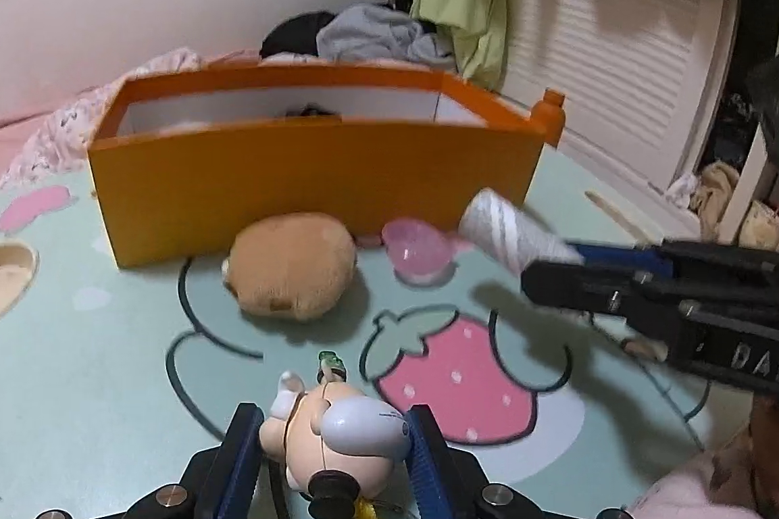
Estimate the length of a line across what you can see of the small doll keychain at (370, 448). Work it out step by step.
True size ≈ 3.1 cm
Edge pixels: (300, 492), (408, 425)
Size in pixels = sqrt((408 - 300)^2 + (492 - 425)^2) = 127 px
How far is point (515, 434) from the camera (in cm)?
14.1
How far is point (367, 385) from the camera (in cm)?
15.3
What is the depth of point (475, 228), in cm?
15.9
